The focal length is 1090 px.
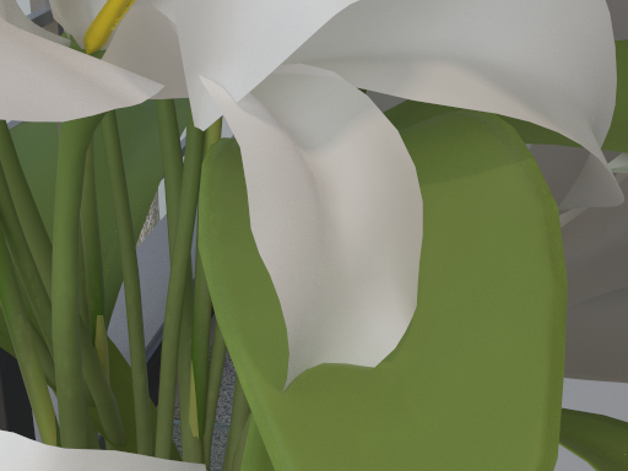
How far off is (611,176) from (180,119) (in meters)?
0.28

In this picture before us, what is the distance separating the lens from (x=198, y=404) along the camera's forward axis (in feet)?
1.24

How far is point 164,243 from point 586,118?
3352 millimetres

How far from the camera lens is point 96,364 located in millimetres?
391

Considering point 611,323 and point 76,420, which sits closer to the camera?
point 76,420

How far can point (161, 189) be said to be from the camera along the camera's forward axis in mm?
2382

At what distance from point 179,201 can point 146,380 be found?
0.09 meters

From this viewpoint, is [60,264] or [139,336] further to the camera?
[139,336]

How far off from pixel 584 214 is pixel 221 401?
1.52 meters

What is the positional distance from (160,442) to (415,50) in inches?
8.2

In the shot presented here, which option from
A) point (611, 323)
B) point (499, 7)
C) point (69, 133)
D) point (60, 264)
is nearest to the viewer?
point (499, 7)

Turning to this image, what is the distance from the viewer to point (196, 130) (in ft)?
1.07

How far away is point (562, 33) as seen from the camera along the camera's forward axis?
0.69 feet

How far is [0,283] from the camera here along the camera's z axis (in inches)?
11.4

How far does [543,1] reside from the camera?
210 millimetres

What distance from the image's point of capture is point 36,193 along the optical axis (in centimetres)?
45

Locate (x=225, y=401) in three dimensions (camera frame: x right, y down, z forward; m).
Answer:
(-0.15, 0.28, 1.82)

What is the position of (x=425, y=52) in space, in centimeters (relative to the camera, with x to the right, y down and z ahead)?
(2, -3, 20)

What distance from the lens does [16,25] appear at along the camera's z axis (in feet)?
0.64

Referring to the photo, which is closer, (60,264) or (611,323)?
(60,264)

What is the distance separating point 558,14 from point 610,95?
24mm

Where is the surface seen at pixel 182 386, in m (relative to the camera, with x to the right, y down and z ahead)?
(-0.05, 0.05, 0.38)

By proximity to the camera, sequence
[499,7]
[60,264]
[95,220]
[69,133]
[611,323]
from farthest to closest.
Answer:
[95,220], [611,323], [60,264], [69,133], [499,7]
